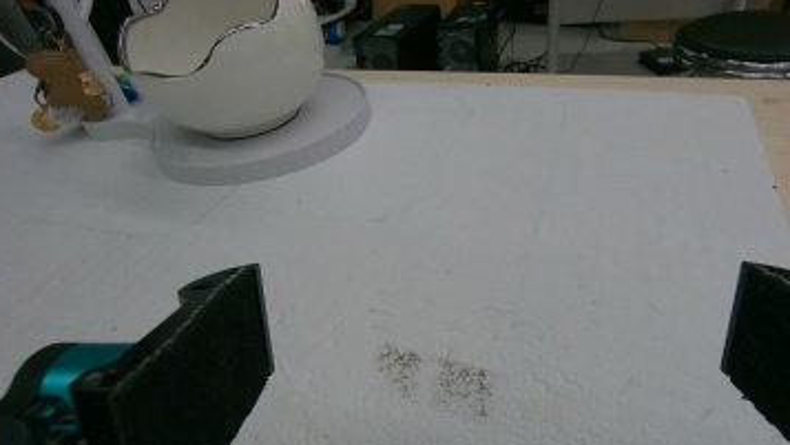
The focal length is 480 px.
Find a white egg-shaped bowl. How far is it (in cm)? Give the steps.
Position in the image: (222, 56)
Endpoints: (125, 67), (321, 67)
Size in the image = 321 − 125 = 196 px
Physical size ≈ 12.6 cm
Distance from the camera = focal length × physical size ÷ size in the image = 480 × 12.6 ÷ 196 = 30.9 cm
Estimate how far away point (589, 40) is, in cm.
227.2
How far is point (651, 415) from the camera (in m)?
0.172
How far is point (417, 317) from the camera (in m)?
0.217
